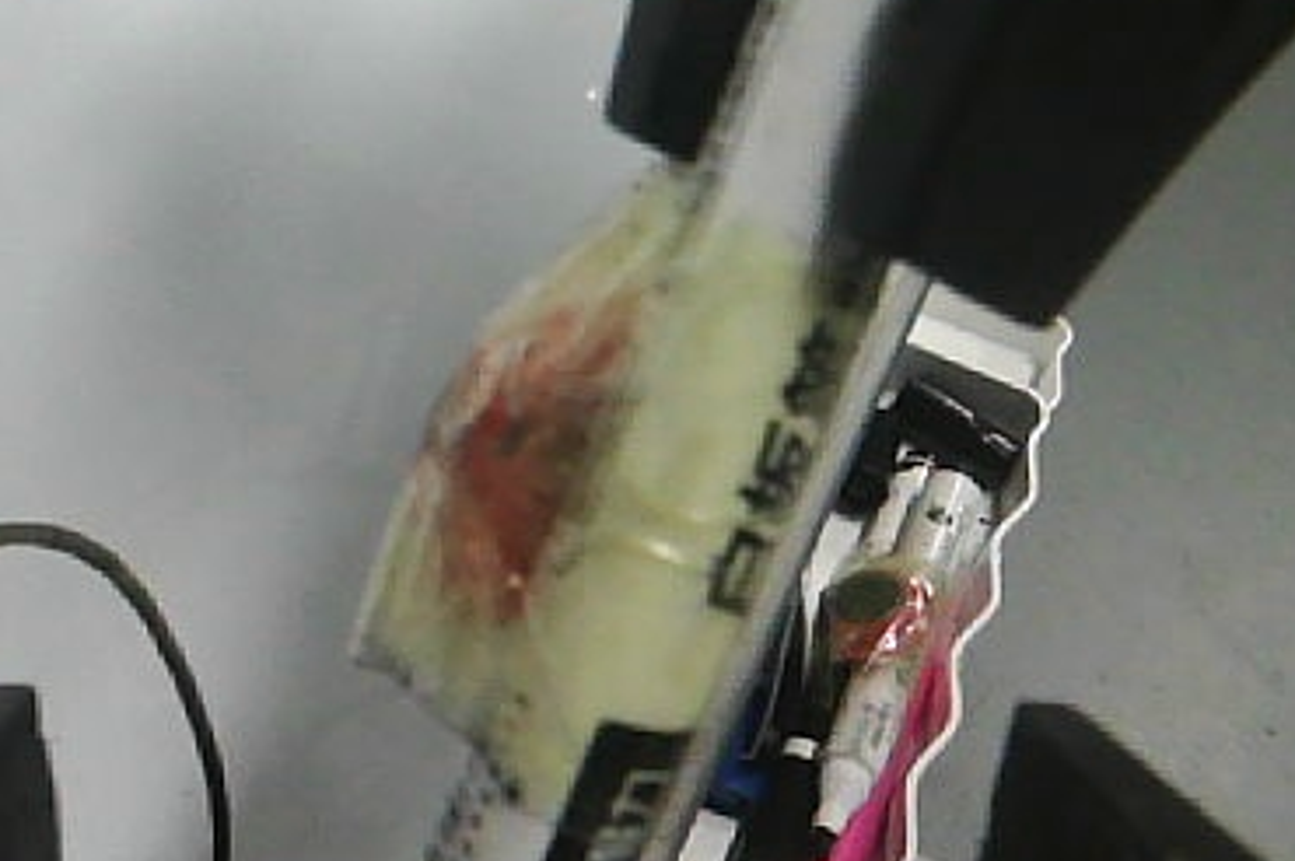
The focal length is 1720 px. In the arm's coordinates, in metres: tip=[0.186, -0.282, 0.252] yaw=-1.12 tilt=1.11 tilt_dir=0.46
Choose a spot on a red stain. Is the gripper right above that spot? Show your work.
Red stain: pixel (523, 474)
Spot straight below the gripper: (524, 816)
Gap right in the image ≈ -0.002 m
Gap up in the image ≈ 0.013 m
Image right, in the arm's axes = (cos(yaw), sin(yaw)) = (cos(-1.12), sin(-1.12)) = (0.436, -0.900)
Image up, in the arm's axes = (-sin(yaw), cos(yaw)) = (0.900, 0.436)
Move = gap right × image right + gap up × image up = -0.002 × (0.436, -0.900) + 0.013 × (0.900, 0.436) = (0.011, 0.007) m
New position = tip + move = (0.186, -0.282) + (0.011, 0.007) = (0.197, -0.275) m
Length of the move = √(0.011² + 0.007²) = 0.013 m
Lined up (within 0.02 m)? 0.013 < 0.02, so yes
